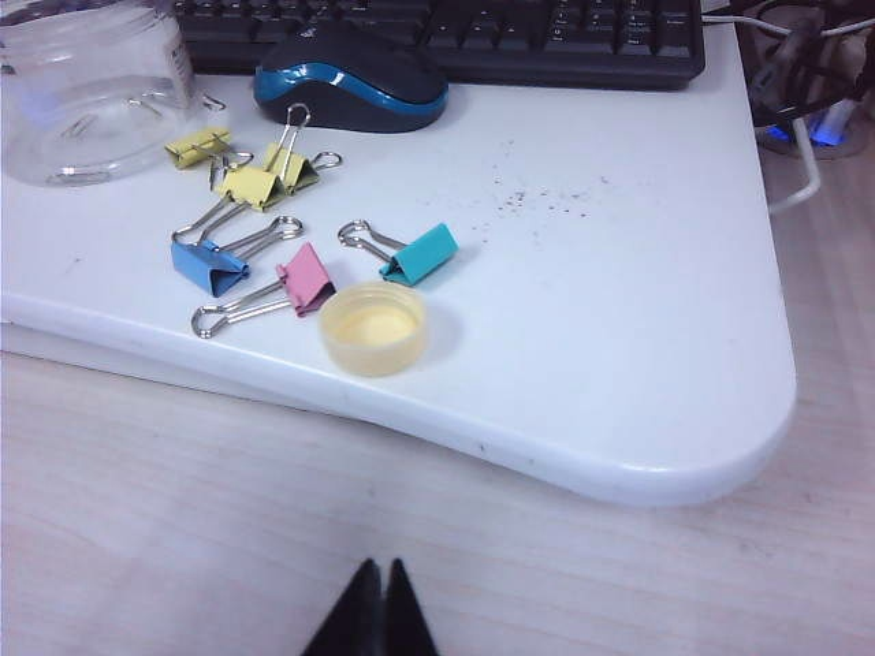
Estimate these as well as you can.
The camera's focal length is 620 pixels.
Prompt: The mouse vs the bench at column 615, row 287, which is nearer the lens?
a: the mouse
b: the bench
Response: b

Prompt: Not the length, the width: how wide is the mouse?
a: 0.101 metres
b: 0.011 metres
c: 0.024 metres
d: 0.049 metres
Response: d

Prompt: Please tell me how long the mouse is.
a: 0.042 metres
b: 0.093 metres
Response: b

